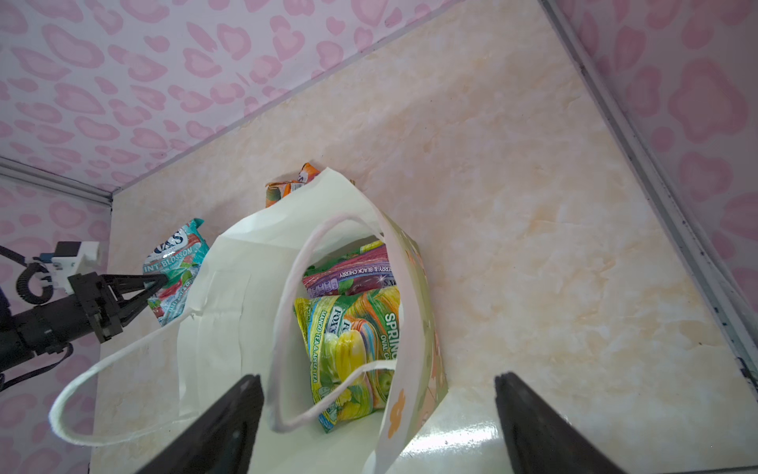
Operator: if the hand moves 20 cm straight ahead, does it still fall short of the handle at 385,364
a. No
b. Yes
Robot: a
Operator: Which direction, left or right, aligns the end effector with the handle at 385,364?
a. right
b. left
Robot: a
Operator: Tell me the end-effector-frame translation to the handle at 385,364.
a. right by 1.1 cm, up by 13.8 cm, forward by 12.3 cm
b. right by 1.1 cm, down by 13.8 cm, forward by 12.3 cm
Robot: b
